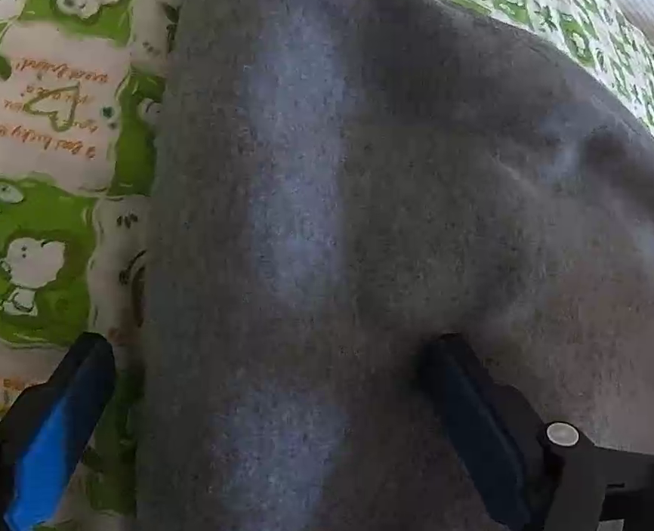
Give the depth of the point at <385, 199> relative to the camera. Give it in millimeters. 110
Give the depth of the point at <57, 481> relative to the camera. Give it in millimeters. 72
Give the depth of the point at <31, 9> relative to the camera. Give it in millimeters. 101
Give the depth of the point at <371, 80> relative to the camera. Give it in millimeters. 114
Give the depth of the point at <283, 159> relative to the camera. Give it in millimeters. 98
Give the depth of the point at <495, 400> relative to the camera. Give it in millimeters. 88
